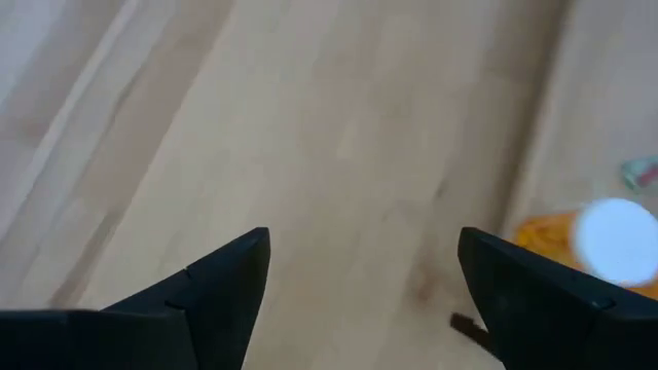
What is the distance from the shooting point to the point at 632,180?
23.9cm

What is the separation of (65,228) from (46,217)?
1.9 centimetres

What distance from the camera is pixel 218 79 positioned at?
29.7 centimetres

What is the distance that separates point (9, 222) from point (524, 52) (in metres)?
0.475

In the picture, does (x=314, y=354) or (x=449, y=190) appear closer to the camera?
(x=314, y=354)

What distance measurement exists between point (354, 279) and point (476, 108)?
0.187 meters

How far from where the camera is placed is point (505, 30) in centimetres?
31.6

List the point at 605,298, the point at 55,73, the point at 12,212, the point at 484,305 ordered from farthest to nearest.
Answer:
the point at 55,73, the point at 12,212, the point at 484,305, the point at 605,298

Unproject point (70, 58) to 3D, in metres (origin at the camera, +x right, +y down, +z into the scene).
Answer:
(-0.235, -0.117, 0.295)

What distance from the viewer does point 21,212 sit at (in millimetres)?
271

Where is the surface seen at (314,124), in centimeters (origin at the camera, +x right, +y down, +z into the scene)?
(-1.6, -5.6, 29.3)

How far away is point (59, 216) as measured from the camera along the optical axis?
27.2cm

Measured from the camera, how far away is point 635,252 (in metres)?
0.169

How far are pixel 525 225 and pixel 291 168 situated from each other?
18.5 cm

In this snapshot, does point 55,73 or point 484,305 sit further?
point 55,73

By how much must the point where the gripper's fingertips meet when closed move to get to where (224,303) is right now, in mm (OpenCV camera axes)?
(-34, 7, -36)

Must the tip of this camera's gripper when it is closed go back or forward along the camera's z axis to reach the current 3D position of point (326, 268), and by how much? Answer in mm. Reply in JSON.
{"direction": "forward", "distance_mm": 162}

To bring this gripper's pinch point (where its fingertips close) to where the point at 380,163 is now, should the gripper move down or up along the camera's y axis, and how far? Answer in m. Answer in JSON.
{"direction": "up", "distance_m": 0.040}

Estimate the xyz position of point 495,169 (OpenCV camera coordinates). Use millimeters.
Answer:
(143, -17, 291)

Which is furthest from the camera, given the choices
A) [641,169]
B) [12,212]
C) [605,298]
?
[12,212]

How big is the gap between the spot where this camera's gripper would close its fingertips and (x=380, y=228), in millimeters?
173

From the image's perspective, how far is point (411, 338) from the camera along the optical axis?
0.264 metres

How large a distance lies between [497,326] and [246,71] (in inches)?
11.21

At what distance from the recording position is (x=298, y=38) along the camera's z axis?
0.307 m

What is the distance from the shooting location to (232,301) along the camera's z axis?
7.8cm

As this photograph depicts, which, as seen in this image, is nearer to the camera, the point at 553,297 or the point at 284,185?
the point at 553,297

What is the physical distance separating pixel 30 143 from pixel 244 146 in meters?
0.182
